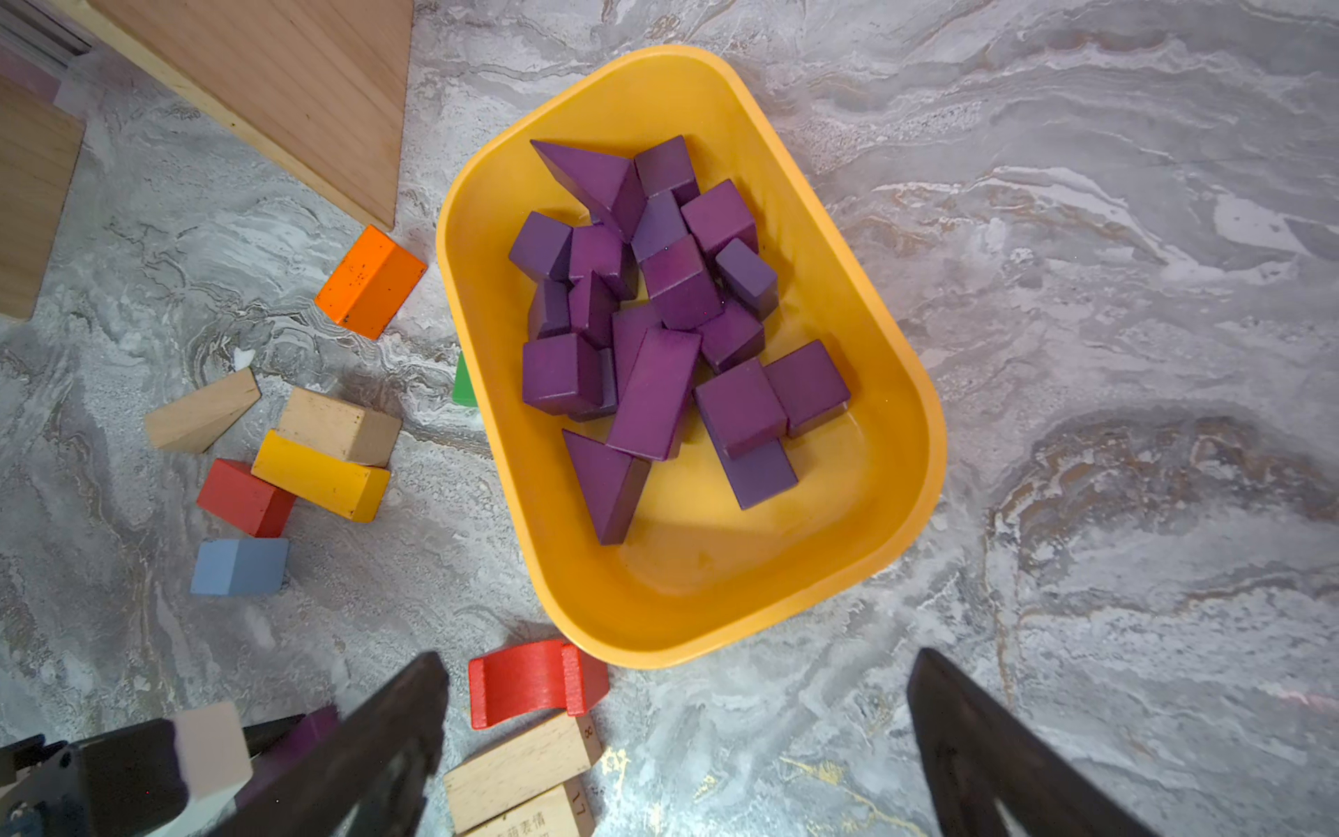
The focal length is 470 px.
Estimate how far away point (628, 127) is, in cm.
25.4
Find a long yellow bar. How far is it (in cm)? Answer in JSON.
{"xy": [346, 486], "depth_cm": 27.8}
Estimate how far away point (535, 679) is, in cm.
22.8
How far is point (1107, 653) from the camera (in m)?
0.188
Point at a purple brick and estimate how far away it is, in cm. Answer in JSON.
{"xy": [644, 434], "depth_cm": 21.6}
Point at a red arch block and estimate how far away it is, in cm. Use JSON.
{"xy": [537, 675], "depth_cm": 22.8}
